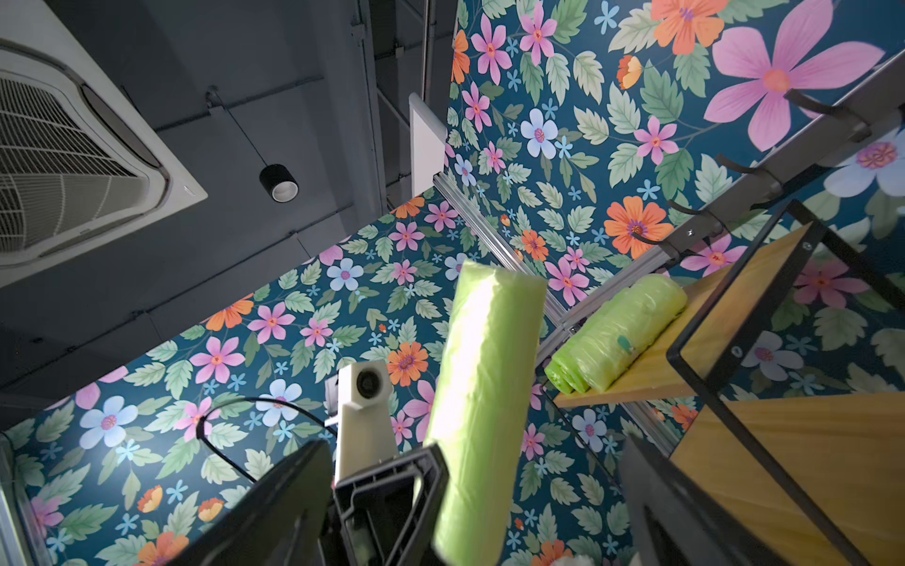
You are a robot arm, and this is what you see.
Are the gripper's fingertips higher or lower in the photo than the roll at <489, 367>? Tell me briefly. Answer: In the photo, the gripper's fingertips appear lower than the roll at <489, 367>.
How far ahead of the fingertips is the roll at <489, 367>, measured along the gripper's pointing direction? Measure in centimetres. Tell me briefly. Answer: Close to 5.4 cm.
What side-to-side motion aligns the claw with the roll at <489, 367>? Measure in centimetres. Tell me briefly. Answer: Looks like 1.0 cm right.
